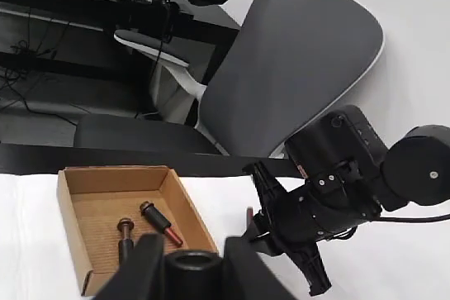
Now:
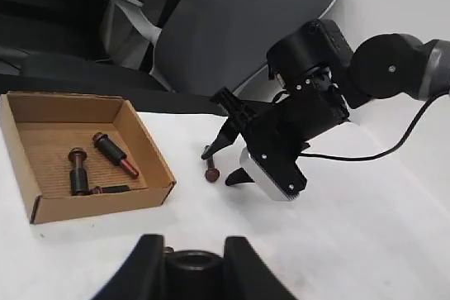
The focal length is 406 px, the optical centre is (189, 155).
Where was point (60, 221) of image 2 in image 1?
hidden
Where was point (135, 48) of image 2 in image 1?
[181, 102]
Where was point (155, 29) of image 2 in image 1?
[200, 86]
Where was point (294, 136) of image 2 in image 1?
moved
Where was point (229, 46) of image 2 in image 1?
[271, 103]
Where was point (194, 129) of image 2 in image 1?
[237, 192]
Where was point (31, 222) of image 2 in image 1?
[82, 294]
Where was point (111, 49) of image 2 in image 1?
[158, 102]
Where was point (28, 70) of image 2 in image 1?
[83, 131]
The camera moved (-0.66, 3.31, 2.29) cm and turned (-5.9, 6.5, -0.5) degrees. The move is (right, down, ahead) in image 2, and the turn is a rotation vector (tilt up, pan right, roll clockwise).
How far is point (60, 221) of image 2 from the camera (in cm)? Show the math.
In image 1: hidden, so can't triangulate
Depth by eye ≈ 40.4 cm
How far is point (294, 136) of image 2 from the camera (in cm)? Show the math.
In image 1: it moved, so can't triangulate
Depth by eye ≈ 43.2 cm
